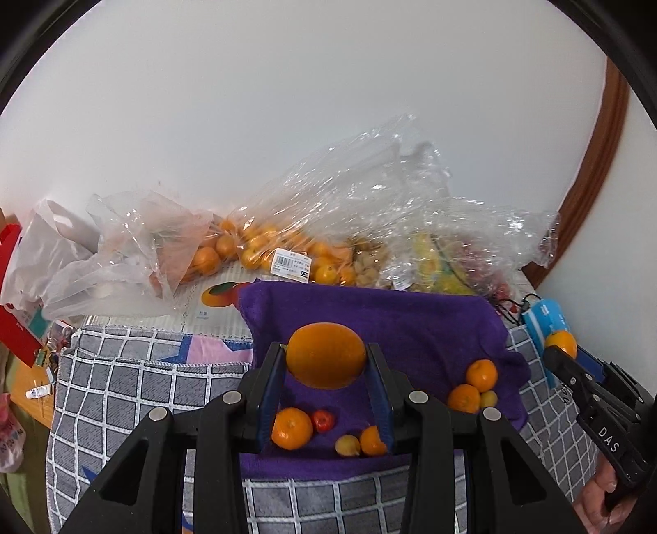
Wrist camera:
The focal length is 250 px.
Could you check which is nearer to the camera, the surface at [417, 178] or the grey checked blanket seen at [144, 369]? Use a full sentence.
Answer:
Of the surface at [417, 178] and the grey checked blanket seen at [144, 369], the lower depth value goes to the grey checked blanket seen at [144, 369].
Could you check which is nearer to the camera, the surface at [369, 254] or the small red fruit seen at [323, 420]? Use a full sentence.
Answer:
Of the surface at [369, 254] and the small red fruit seen at [323, 420], the lower depth value goes to the small red fruit seen at [323, 420].
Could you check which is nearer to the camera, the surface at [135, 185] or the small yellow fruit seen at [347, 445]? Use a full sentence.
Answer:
Of the surface at [135, 185] and the small yellow fruit seen at [347, 445], the lower depth value goes to the small yellow fruit seen at [347, 445].
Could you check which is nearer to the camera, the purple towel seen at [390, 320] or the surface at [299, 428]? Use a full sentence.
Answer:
Of the purple towel seen at [390, 320] and the surface at [299, 428], the lower depth value goes to the surface at [299, 428].
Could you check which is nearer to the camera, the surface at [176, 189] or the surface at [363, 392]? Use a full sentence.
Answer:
Of the surface at [176, 189] and the surface at [363, 392], the lower depth value goes to the surface at [363, 392].
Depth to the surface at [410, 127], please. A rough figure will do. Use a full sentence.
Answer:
The estimated depth of the surface at [410, 127] from the camera is 30 cm.
